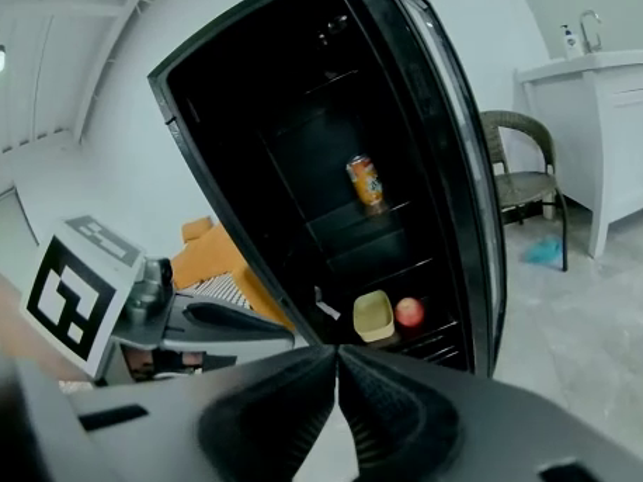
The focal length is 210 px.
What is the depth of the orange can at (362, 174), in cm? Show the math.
Actual span ~ 12.4 cm
Edge pixels: (354, 157), (377, 204)
Span in the image = sqrt((377 - 354)**2 + (204 - 157)**2) = 52 px
Depth = focal length * actual span / span in the image = 210 * 12.4 / 52 = 50.1 cm
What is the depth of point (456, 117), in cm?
23.2
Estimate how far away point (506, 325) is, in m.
0.623
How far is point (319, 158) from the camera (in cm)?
59.6
